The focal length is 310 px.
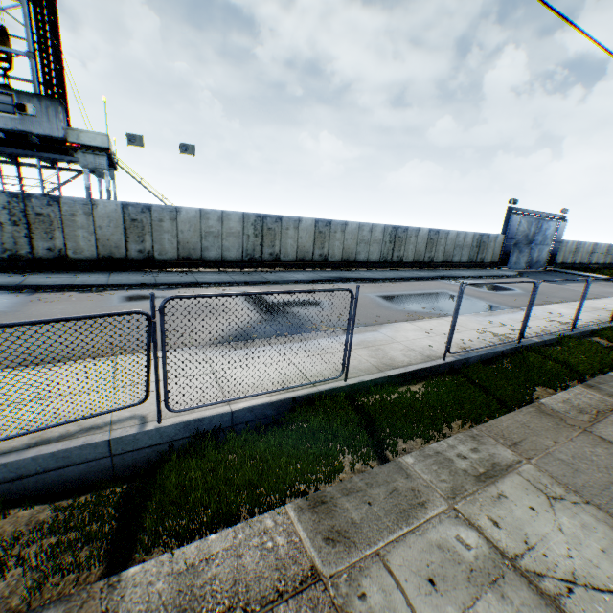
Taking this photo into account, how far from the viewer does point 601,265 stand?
146 ft

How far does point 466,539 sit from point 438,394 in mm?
3675

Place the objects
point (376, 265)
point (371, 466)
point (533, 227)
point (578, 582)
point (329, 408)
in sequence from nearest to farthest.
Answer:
point (578, 582) → point (371, 466) → point (329, 408) → point (376, 265) → point (533, 227)

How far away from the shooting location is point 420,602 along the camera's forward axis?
117 inches

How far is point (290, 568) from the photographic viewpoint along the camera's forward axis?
3.16m

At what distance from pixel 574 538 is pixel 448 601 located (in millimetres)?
2013

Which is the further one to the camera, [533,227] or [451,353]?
[533,227]

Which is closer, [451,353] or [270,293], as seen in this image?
[270,293]

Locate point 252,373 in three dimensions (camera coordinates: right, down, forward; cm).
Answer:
(-122, 150, 691)

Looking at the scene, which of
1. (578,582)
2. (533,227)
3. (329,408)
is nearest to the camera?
(578,582)

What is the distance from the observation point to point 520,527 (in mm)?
3822

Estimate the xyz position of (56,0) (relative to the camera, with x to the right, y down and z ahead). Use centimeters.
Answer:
(-1602, -1958, 1961)

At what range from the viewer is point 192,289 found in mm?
14148

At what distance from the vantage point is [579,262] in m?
41.1

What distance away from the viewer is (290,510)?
3770 mm

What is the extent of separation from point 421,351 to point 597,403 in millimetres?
3890

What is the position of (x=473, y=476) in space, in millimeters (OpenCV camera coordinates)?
(2479, 2522, 4547)

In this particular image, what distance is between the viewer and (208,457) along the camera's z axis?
4695 millimetres

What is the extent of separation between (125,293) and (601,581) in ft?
47.9

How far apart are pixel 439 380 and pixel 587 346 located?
7.08m

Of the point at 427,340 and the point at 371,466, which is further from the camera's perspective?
the point at 427,340

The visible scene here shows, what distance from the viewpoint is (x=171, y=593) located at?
9.41 feet

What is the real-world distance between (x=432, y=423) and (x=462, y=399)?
1244 mm
